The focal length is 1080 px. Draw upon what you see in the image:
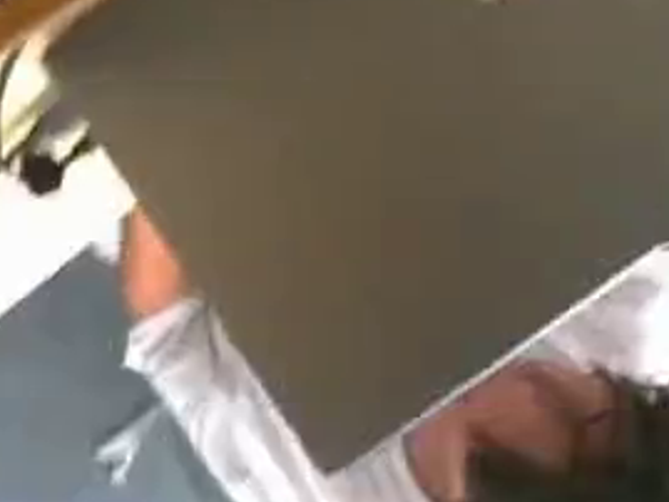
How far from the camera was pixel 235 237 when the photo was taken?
393 mm

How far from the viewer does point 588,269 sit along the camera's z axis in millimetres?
358

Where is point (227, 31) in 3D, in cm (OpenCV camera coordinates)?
(-4.4, -8.7, 43.6)

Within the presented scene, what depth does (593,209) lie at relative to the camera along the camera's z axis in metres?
0.366

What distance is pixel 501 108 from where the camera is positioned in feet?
1.282

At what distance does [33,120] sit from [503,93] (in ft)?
0.802

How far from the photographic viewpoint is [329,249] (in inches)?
15.03

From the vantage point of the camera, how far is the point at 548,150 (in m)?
0.379

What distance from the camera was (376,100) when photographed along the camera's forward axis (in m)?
0.405

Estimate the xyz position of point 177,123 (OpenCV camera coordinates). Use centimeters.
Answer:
(-6.3, -5.0, 42.3)

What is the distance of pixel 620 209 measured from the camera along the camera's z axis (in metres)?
0.364

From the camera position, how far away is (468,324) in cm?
35.9

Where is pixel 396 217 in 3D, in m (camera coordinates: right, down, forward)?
(0.019, -0.011, 0.382)
